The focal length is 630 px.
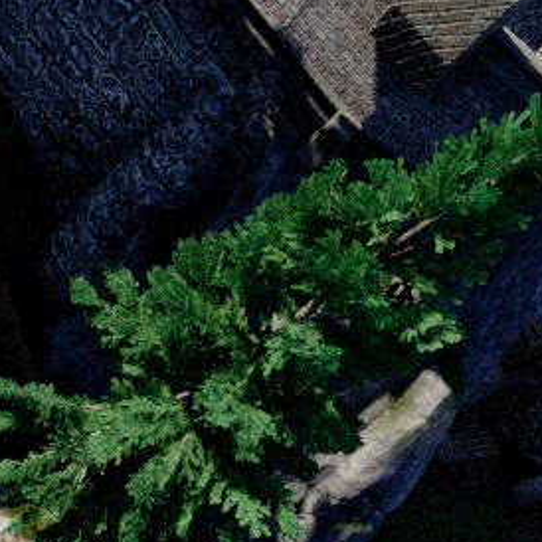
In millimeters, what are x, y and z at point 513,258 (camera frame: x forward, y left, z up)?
(15120, -5345, 169)

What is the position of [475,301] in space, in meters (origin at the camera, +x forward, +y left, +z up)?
(14.97, -4.53, -0.80)

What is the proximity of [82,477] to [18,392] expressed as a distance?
4.91 ft

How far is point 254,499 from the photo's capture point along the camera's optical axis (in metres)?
8.14

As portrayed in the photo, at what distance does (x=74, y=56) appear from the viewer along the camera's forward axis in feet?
49.5

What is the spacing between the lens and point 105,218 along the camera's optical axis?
14.4m

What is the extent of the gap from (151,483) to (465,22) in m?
8.25

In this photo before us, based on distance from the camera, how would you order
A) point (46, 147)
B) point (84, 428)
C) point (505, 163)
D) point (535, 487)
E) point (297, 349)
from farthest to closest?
point (535, 487) > point (46, 147) > point (84, 428) > point (297, 349) > point (505, 163)

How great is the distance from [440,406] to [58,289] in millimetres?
9517

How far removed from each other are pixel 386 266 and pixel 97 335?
8.23 m

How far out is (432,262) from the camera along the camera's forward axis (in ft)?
26.3

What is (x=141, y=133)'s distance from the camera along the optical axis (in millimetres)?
14934

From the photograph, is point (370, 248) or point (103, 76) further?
point (103, 76)

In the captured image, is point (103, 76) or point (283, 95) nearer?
point (283, 95)

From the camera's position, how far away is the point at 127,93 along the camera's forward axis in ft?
48.5

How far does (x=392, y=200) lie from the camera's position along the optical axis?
23.6 feet

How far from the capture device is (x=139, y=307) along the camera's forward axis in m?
10.1

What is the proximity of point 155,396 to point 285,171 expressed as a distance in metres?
5.69

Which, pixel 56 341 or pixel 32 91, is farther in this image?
pixel 32 91

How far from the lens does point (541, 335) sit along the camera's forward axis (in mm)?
20274

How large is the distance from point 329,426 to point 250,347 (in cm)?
168

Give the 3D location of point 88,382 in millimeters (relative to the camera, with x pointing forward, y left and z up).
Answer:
(14412, 4386, -2687)

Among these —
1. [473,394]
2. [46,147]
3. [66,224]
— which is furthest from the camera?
[473,394]
